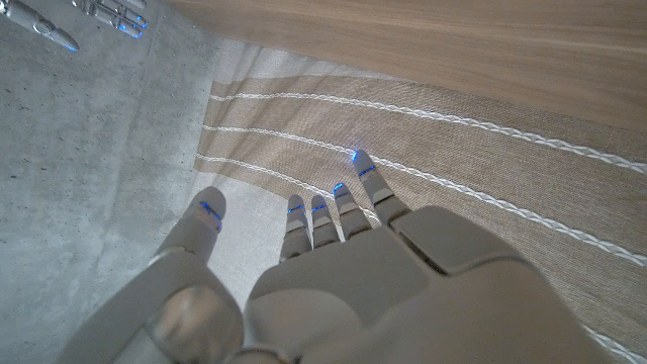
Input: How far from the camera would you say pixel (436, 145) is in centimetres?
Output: 41.4
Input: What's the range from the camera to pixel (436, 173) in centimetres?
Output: 40.9
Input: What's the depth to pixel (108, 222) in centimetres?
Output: 80.6
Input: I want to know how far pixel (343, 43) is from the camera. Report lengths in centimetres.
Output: 43.5
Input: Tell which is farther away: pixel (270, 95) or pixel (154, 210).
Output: pixel (154, 210)
